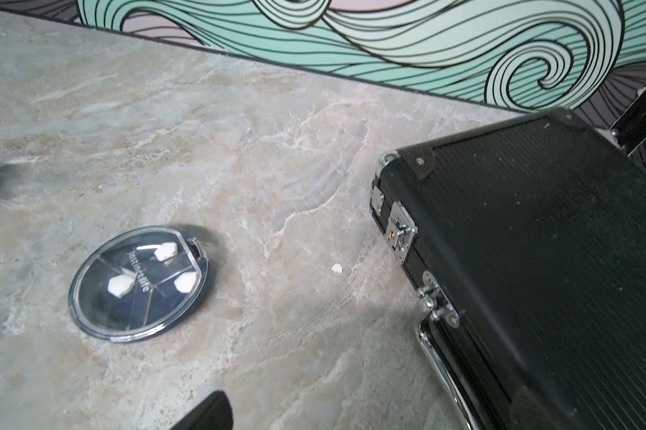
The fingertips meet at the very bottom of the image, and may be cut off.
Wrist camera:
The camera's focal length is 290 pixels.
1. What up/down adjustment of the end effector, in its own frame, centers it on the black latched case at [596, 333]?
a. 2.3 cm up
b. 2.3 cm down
b.
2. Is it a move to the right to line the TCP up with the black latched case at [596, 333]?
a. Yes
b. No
a.
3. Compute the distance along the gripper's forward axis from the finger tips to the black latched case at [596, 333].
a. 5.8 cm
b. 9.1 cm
a.
